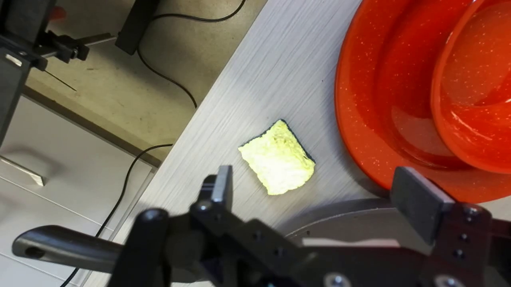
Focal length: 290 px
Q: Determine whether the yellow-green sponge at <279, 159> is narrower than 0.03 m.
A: nope
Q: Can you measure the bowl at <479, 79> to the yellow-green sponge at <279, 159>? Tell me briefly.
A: 0.190 m or so.
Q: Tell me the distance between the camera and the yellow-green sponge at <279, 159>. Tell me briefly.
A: Estimated at 0.280 m.
